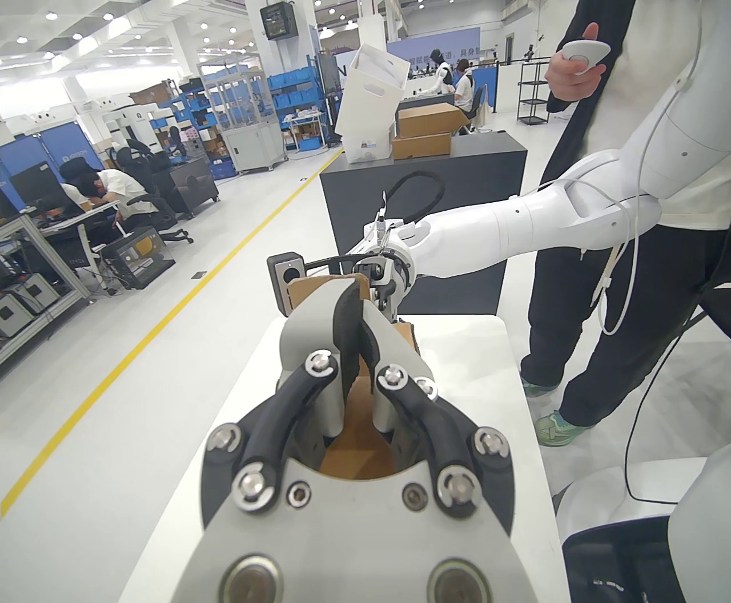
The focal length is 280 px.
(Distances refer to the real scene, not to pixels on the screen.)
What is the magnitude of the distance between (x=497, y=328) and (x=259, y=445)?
0.635 meters

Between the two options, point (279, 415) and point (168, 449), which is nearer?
point (279, 415)

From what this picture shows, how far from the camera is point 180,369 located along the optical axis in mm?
1602

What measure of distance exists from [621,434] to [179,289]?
296.0 cm

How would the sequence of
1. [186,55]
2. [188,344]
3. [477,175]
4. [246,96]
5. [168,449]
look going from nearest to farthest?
[477,175], [168,449], [188,344], [246,96], [186,55]

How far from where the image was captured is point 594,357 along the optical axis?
32.49 inches

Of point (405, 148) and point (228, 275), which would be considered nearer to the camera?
point (405, 148)

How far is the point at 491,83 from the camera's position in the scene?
5.073 metres

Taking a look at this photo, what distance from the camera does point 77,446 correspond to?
4.236 feet

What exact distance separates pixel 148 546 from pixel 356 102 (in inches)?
49.74

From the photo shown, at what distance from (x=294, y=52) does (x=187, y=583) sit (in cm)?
713.6

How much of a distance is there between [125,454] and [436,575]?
1.759 m

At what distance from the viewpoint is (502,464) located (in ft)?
0.216

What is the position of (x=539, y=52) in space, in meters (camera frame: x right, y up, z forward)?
(3.513, 4.844, 4.759)

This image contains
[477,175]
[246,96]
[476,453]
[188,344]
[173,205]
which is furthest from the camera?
[246,96]

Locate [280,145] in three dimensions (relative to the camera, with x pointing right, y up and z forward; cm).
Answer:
(-154.8, 323.3, 544.1)

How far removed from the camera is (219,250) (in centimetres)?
281.6

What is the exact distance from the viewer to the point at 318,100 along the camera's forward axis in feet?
17.917

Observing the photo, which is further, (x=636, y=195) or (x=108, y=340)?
(x=108, y=340)

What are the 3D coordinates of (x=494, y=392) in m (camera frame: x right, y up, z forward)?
(0.251, -0.159, 0.491)

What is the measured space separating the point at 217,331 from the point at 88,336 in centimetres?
119.9

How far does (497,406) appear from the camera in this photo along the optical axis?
47.1cm

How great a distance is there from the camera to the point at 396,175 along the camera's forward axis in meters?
0.998
